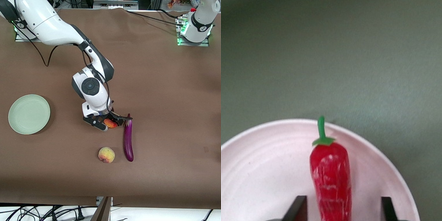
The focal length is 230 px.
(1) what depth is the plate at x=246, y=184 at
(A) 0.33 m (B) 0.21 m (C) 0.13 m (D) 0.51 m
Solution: (B) 0.21 m
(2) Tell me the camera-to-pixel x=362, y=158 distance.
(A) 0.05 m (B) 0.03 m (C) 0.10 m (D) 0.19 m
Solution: (D) 0.19 m
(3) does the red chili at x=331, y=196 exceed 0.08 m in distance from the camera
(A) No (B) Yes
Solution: (B) Yes
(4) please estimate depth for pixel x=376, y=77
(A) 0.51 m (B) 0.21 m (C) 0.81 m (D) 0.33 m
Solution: (B) 0.21 m
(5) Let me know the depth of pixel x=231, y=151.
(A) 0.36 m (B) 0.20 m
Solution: (B) 0.20 m
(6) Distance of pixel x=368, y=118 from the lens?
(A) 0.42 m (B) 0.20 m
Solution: (B) 0.20 m
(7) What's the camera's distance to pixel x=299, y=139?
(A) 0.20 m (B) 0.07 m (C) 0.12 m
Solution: (A) 0.20 m
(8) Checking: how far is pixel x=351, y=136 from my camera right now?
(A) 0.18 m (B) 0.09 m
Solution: (A) 0.18 m
